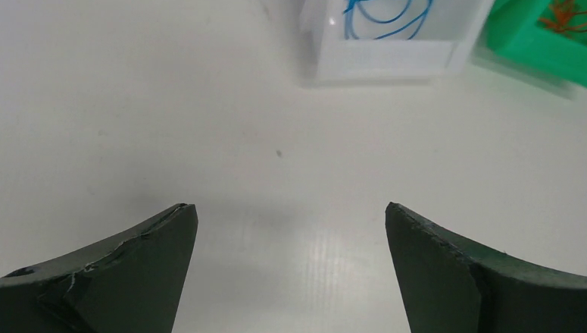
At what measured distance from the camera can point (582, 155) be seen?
315mm

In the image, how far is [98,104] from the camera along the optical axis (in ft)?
0.758

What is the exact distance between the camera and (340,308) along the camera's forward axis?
238mm

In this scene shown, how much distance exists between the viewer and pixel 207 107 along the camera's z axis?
0.247 metres

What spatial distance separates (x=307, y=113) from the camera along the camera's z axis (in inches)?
10.34

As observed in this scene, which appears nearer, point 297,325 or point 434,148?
point 297,325

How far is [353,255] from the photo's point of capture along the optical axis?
9.76 inches

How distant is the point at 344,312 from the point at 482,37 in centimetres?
28.3

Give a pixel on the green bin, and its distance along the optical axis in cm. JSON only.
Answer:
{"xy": [544, 42], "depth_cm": 27.5}

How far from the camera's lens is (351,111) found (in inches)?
10.67

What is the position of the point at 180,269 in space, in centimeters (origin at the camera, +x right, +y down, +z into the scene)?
(-4.5, 4.1, 13.1)

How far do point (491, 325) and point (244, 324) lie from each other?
18.6 cm

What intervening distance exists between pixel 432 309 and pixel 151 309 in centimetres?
8.8

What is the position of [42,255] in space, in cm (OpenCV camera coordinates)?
(-16.0, 5.6, 20.6)

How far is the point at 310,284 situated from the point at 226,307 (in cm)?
6.0

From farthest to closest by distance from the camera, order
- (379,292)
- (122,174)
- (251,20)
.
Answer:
(251,20) > (379,292) > (122,174)

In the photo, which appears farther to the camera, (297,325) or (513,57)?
(513,57)

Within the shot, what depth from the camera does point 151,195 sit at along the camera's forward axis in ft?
0.743
